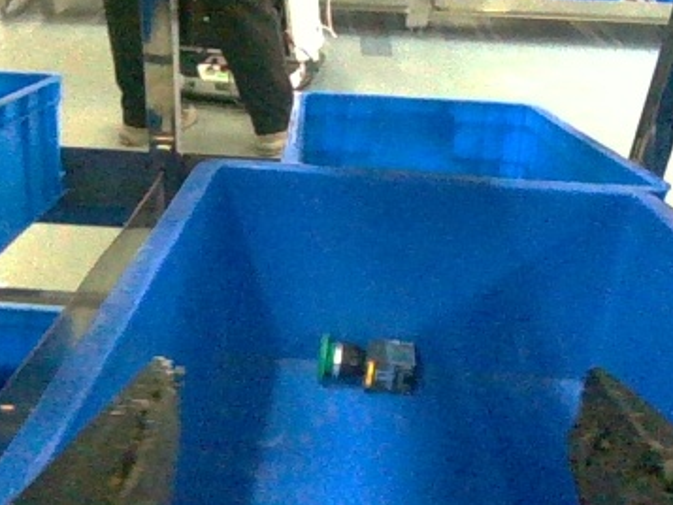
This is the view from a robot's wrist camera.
Order the point at column 151, row 161 and the point at column 108, row 487 by distance to the camera: which is closest?
The point at column 108, row 487
distance camera the point at column 159, row 340
Round it.
About 16 inches
what depth is the point at column 178, row 294 at
Round it.
About 17 inches
Please compute the straight-line distance between the point at column 159, row 340 and the point at column 178, row 294. Round it.
About 2 inches
Is the point at column 264, row 279 farther from the camera than the point at column 609, row 417?
Yes
Determine whether the point at column 289, row 485 is located at a distance greater than 10 inches from the camera.
Yes
